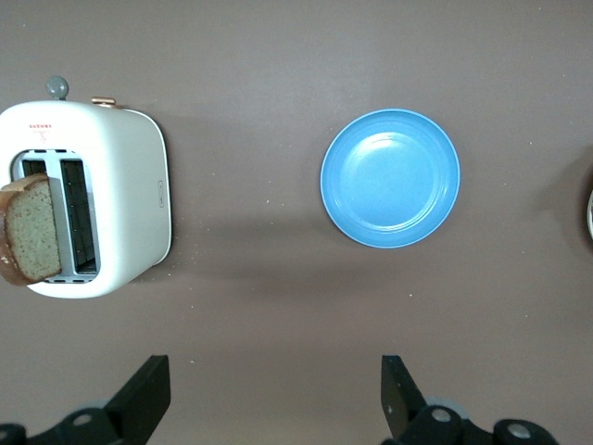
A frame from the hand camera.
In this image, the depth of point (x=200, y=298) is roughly twenty-three inches.
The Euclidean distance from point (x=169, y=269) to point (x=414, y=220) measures fifteen inches.
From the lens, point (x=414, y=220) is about twenty-one inches away.
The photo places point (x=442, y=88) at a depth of twenty inches.
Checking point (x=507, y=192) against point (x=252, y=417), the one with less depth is point (x=507, y=192).
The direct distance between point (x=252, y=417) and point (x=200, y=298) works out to nine inches.
